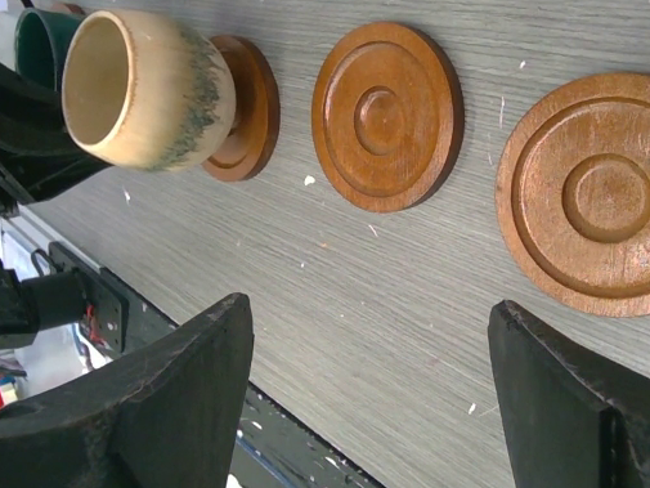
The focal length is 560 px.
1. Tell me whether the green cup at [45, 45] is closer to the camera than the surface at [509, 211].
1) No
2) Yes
1
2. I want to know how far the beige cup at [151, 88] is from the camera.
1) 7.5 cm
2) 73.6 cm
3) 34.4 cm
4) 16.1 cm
3
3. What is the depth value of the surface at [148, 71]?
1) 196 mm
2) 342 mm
2
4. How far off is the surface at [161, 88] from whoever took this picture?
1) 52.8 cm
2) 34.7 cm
2
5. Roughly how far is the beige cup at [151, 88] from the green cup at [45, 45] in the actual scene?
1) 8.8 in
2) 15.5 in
1
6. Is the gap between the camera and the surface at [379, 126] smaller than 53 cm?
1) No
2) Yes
2
